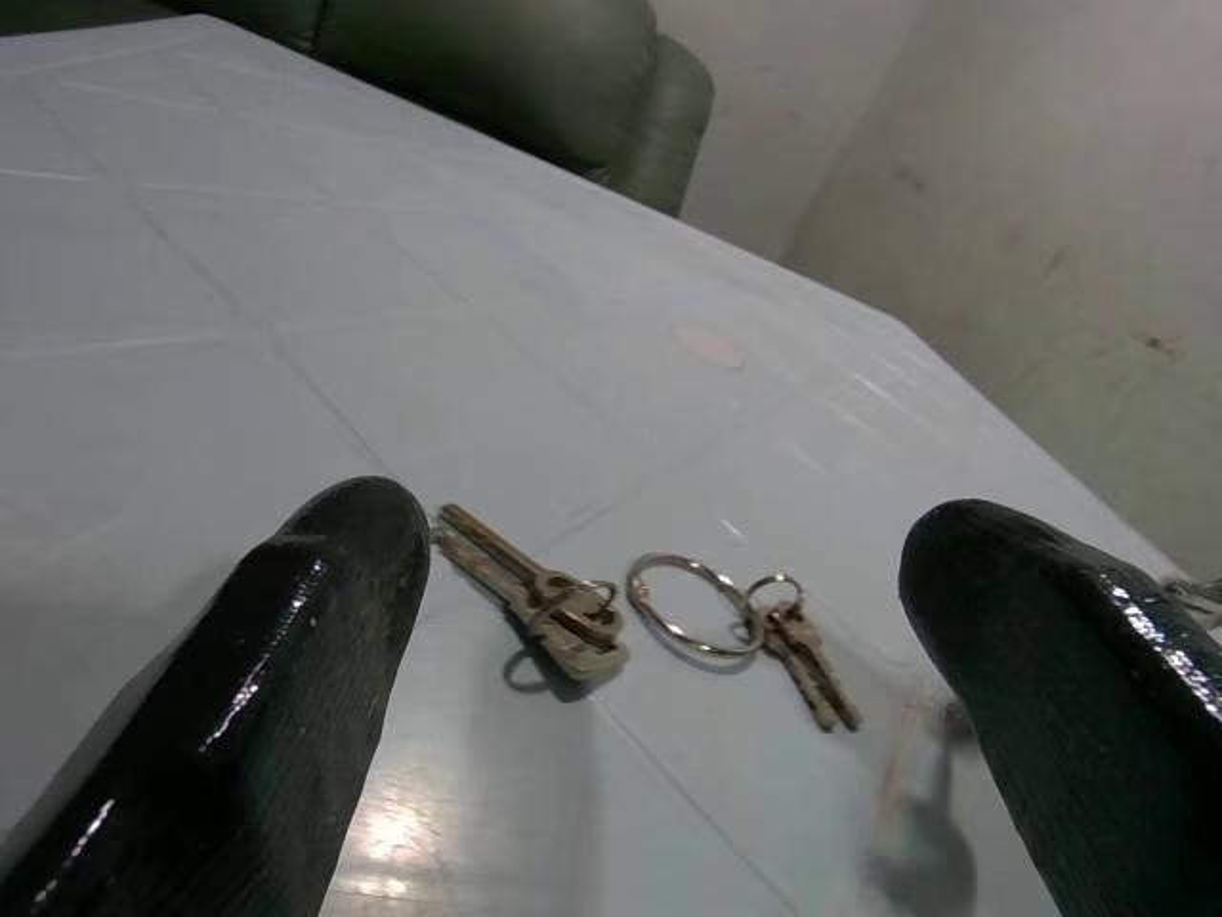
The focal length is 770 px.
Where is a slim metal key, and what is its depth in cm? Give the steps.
Position in the image: (562, 610)
Opposite edges: (471, 514), (623, 664)
Apparent size = sqrt((623 - 471)**2 + (664 - 514)**2) = 214 px
True size ~ 5.6 cm
Distance = focal length * true size / apparent size = 770 * 5.6 / 214 = 20.1 cm
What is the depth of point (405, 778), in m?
0.137
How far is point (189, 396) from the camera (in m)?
0.202
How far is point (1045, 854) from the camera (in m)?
0.076
